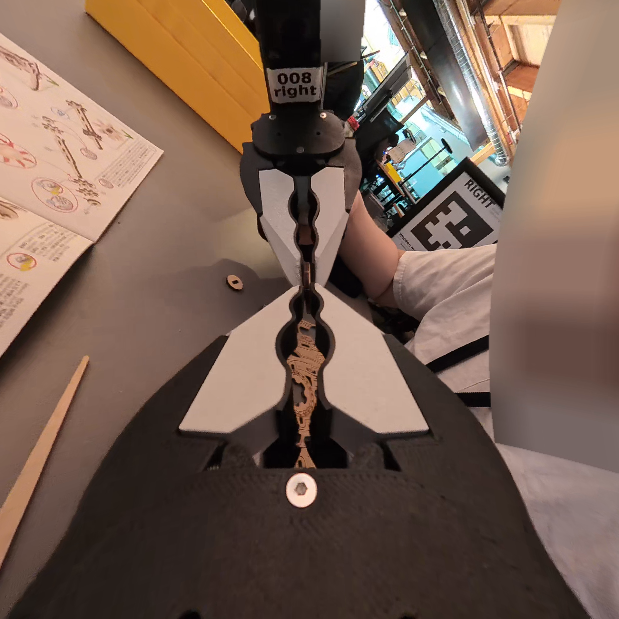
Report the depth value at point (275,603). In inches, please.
Somewhere near 1.5 inches.
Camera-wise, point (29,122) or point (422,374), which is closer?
point (422,374)
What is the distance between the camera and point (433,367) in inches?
12.7 inches from the camera.
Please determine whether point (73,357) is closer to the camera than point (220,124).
yep
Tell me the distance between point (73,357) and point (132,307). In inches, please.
Around 1.7 inches, point to point.
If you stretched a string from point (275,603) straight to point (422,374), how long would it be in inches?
Somewhere around 2.4 inches.
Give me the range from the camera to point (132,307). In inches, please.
6.2 inches from the camera.
